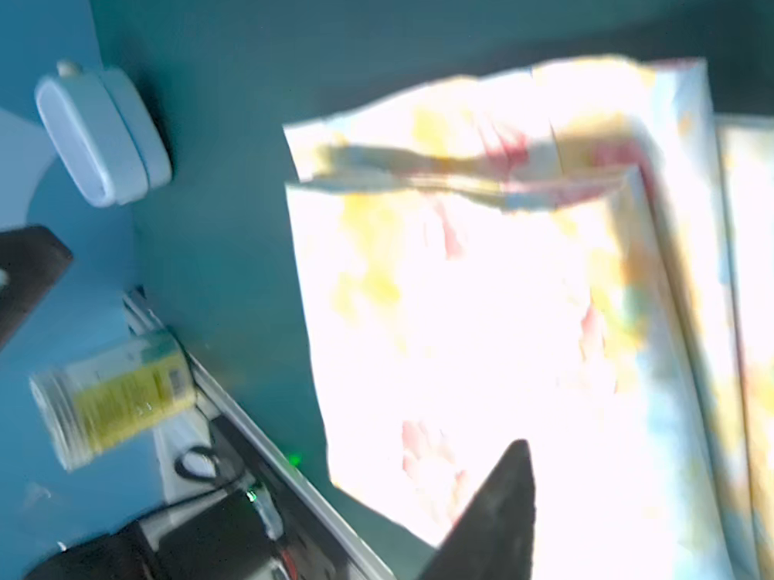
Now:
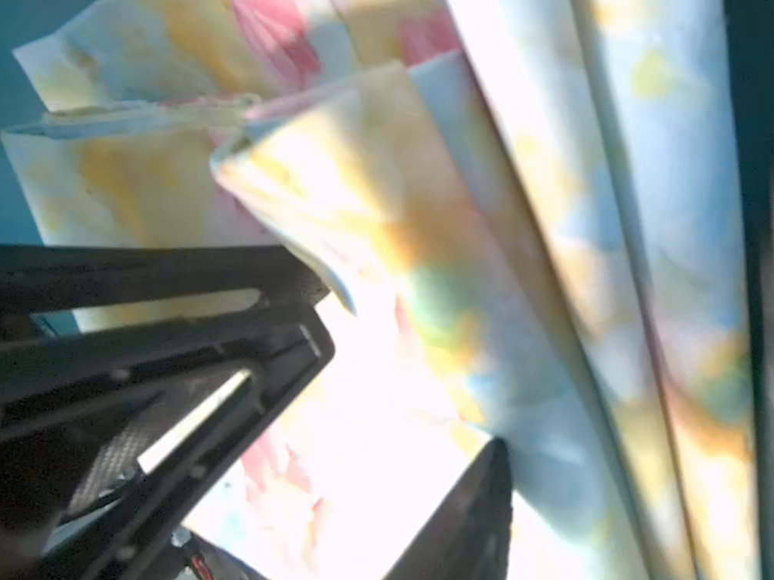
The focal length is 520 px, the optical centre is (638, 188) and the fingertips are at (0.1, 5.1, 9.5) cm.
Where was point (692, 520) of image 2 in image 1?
[753, 467]
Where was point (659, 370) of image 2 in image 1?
[741, 360]
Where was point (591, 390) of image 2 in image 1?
[692, 376]
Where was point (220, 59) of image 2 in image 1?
[447, 149]
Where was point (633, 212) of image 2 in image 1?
[734, 265]
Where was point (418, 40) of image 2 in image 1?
[606, 156]
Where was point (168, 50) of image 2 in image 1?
[406, 140]
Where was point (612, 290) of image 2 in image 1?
[723, 307]
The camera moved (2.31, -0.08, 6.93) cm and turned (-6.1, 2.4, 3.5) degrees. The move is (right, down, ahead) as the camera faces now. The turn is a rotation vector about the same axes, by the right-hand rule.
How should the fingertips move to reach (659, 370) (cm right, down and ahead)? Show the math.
In image 1: (741, 360)
Lens distortion: small, but non-square pixels can throw off triangulation
Depth ≈ 8.8 cm
Right of the camera ≈ 0.3 cm
Down from the camera ≈ 2.9 cm
Offset = (right, down, depth) - fingertips = (0.3, 2.9, 8.8) - (0.1, 5.1, 9.5) = (0.2, -2.2, -0.7) cm
Between the fingers? no
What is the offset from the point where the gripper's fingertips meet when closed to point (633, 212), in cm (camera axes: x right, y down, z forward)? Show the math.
In image 1: (734, 265)
Lens distortion: small
With the camera's turn undone = (734, 265) rotated by (6.1, -2.4, -3.5) degrees = (714, 204)
Shift in x = 714 - 633 = 81 px
Pixels from centre = 714 - 638 = 76 px
Depth = (focal length · move right - pixels from centre · move ahead) / shift = (520 · 2.31 - 76 · 6.93) / 81 = (1201.2 - 526.68) / 81 = 674.52 / 81 = 8.3 cm
Right of the camera = (x - centre x) · depth / focal length = (633 - 638) · 8.3 / 520 = -0.1 cm
Down from the camera = (y - centre y) · depth / focal length = (212 - 188) · 8.3 / 520 = 0.4 cm
Offset = (right, down, depth) - fingertips = (-0.1, 0.4, 8.3) - (0.1, 5.1, 9.5) = (-0.2, -4.7, -1.2) cm
Between the fingers? no
